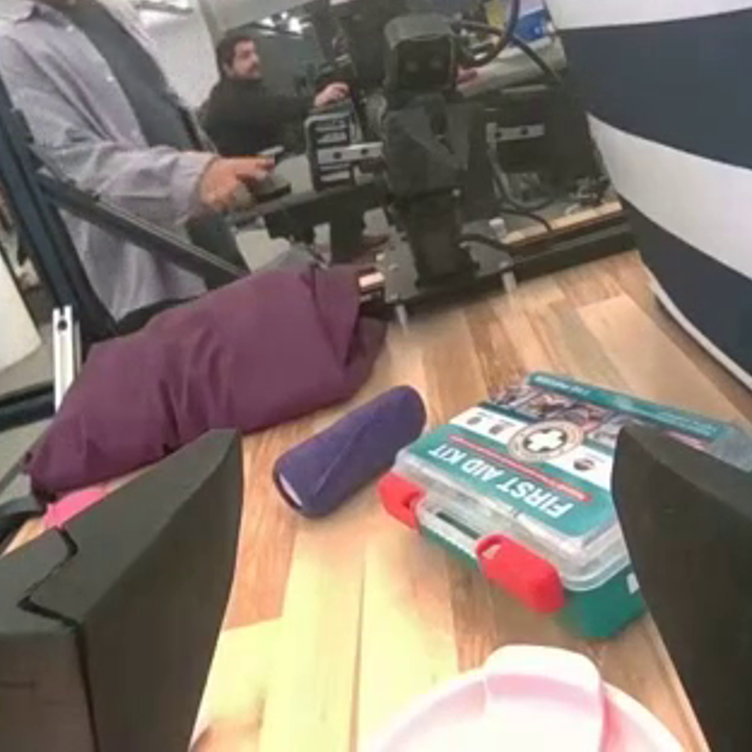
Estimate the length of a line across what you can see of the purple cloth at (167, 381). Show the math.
Physical span ≈ 27.1 cm
Opposite edges: (54, 419), (360, 317)
Span in the image = √((360 - 54)² + (419 - 317)²) = 323 px
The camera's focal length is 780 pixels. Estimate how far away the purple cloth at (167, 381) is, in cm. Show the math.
Distance = focal length × physical span / span in the image = 780 × 27.1 / 323 = 65.4 cm
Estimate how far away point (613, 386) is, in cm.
51.7
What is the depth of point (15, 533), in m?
0.597
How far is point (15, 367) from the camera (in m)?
4.021
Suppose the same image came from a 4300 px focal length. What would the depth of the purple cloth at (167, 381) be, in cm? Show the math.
Distance = focal length × physical span / span in the image = 4300 × 27.1 / 323 = 360.8 cm
